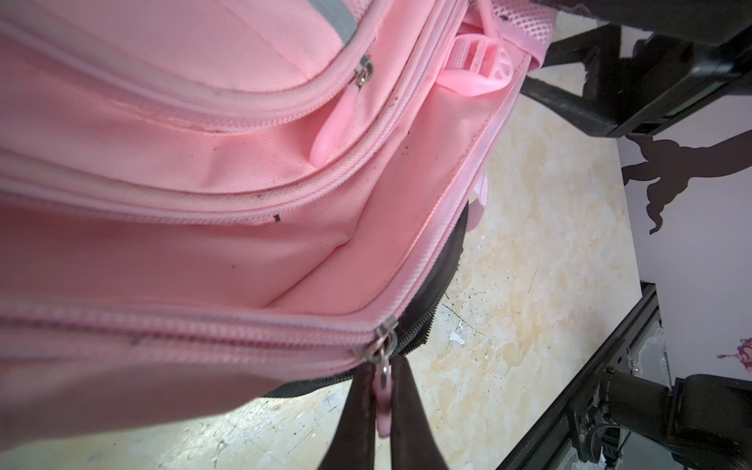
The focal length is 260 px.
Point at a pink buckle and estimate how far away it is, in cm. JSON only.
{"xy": [479, 69], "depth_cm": 13.3}
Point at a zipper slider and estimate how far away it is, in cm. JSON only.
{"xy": [327, 139], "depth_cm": 10.6}
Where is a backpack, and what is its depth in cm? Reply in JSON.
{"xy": [244, 154], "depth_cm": 9.5}
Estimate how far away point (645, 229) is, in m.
0.541
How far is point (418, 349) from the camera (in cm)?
21.9
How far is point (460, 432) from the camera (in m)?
0.237
